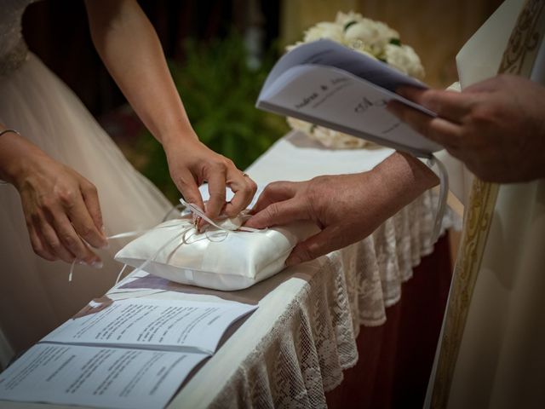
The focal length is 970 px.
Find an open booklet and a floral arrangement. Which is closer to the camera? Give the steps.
Open booklet: pixel (343, 95), depth ≈ 95.2 cm
Floral arrangement: pixel (363, 43), depth ≈ 166.8 cm
Compare the depths: 95.2 < 166.8
Closer: open booklet
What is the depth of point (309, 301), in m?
1.11
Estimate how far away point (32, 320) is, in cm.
127.1
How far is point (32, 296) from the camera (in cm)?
129.1
